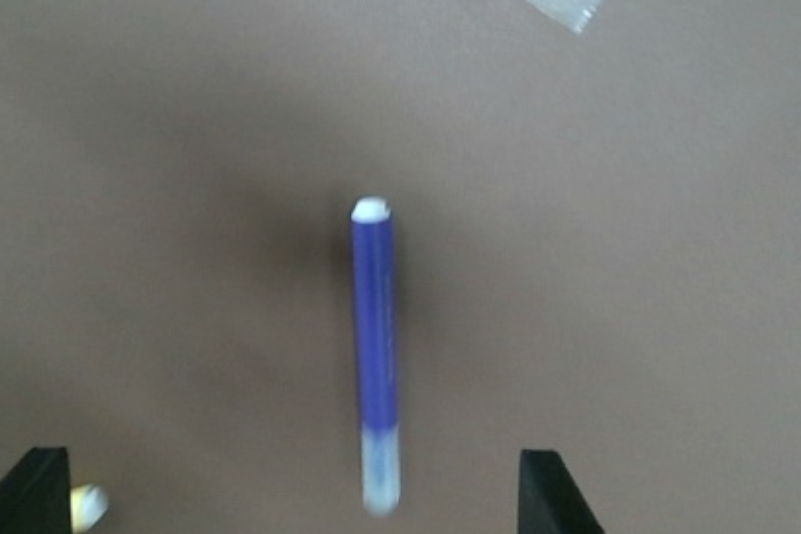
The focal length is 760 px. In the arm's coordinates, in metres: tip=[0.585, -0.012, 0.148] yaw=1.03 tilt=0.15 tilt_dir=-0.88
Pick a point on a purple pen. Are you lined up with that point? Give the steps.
Purple pen: at (375, 348)
Where the gripper would land: (336, 249)
Error right in the picture ≈ 0.016 m
Error up in the picture ≈ -0.040 m
Picture right, in the arm's axes = (cos(yaw), sin(yaw)) = (cos(1.03), sin(1.03)) = (0.515, 0.857)
Picture up, in the arm's axes = (-sin(yaw), cos(yaw)) = (-0.857, 0.515)
Move = error right · picture right + error up · picture up = 0.016 · (0.515, 0.857) + (-0.040) · (-0.857, 0.515) = (0.043, -0.007) m
Target = tip + move = (0.585, -0.012) + (0.043, -0.007) = (0.628, -0.019) m
Distance to move = √(0.043² + (-0.007)²) = 0.044 m
Lined up (within 0.02 m)? 0.044 ≥ 0.02, so no
